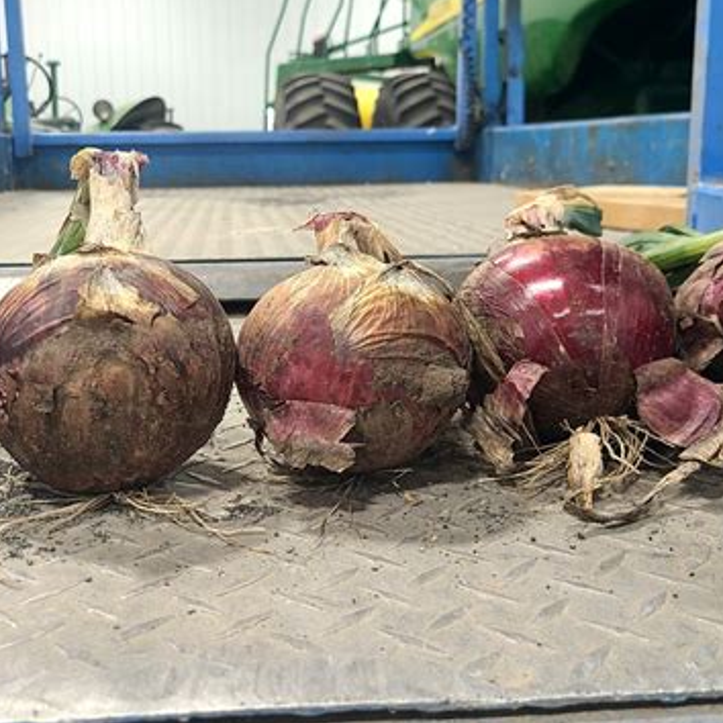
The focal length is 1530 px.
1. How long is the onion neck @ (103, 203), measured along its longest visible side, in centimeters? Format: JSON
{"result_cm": 4.0}
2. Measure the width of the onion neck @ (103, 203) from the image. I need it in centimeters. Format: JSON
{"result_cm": 2.8}
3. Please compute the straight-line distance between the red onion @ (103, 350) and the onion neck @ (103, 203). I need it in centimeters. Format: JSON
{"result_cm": 7.0}
